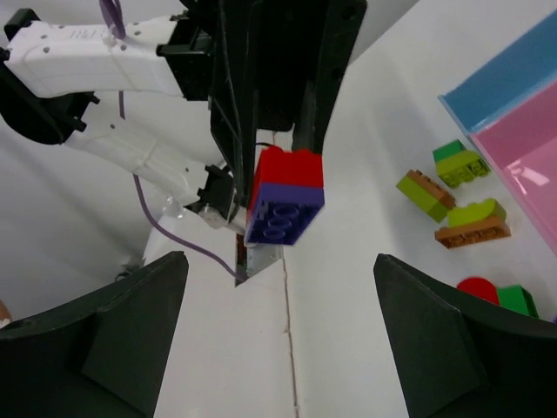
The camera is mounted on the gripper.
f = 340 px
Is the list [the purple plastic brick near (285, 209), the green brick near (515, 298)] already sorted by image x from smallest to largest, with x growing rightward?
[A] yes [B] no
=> A
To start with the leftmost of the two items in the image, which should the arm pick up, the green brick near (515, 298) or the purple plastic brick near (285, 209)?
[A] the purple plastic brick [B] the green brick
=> A
